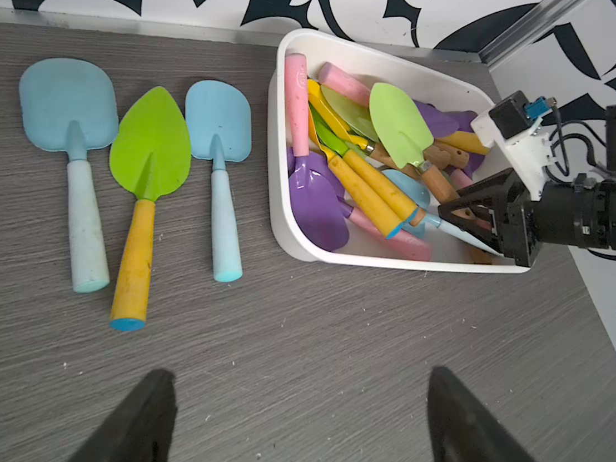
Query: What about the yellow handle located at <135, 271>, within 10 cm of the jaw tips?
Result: No
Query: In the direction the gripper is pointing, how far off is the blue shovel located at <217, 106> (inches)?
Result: 13.1
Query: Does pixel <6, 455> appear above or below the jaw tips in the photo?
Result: Below
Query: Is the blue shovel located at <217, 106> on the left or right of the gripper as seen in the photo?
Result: left
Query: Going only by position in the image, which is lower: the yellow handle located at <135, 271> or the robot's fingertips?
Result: The robot's fingertips
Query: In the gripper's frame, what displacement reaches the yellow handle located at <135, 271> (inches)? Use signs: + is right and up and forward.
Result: -4.9, -4.1, 6.7
